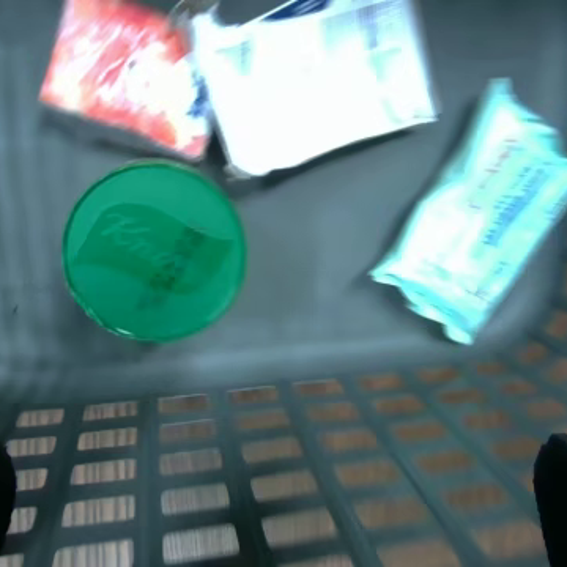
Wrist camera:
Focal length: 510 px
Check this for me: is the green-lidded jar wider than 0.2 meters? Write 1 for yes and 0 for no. 0
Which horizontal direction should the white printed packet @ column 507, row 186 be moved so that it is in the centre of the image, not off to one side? left
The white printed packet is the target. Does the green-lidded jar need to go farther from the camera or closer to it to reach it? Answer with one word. farther
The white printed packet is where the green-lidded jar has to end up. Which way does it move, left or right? right
